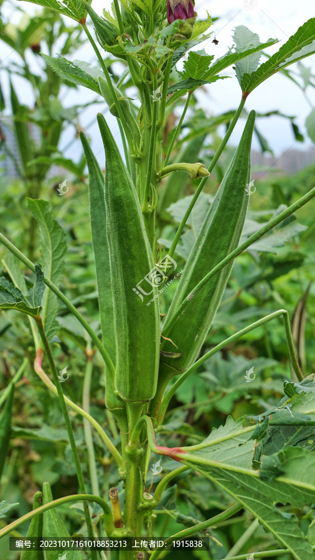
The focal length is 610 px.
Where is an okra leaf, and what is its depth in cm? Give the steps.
Location: (49, 259)
Opposite edges: (45, 201), (51, 338)
Size in pixels = sqrt((51 - 45)**2 + (338 - 201)**2) = 137 px
True size ~ 8.6 cm
Distance = focal length * true size / size in pixels = 610 * 8.6 / 137 = 38.3 cm
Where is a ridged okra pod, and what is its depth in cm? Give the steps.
Location: (127, 281)
Opposite edges: (100, 114), (142, 401)
Size in pixels = sqrt((142 - 100)**2 + (401 - 114)**2) = 290 px
True size ~ 14.8 cm
Distance = focal length * true size / size in pixels = 610 * 14.8 / 290 = 31.1 cm
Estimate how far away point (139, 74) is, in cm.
30.9
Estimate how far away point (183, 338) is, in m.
0.337
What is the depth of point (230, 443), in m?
0.292
